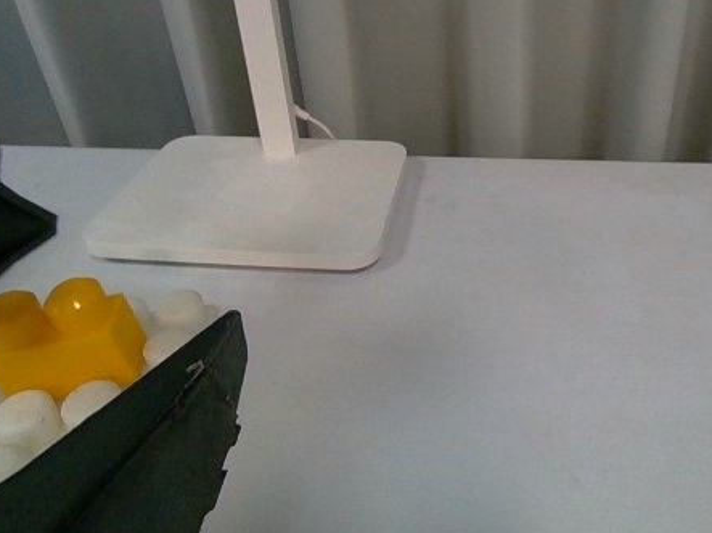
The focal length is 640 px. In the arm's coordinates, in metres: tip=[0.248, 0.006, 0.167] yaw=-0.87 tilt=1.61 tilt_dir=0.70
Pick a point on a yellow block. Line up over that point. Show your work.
Yellow block: at (65, 336)
Spot straight below the gripper: below the image
Offset right in the image: about -0.185 m
Offset up in the image: about 0.145 m
Image right, in the arm's axes = (cos(yaw), sin(yaw)) = (cos(-0.87), sin(-0.87)) = (0.645, -0.764)
Image up, in the arm's axes = (-sin(yaw), cos(yaw)) = (0.764, 0.645)
Move = offset right * image right + offset up * image up = -0.185 * (0.645, -0.764) + 0.145 * (0.764, 0.645) = (-0.009, 0.235) m
New position = tip + move = (0.248, 0.006) + (-0.009, 0.235) = (0.239, 0.241) m
Distance to move = sqrt((-0.009)^2 + 0.235^2) = 0.235 m
Lined up before moving (within 0.02 m)? 0.235 >= 0.02, so no
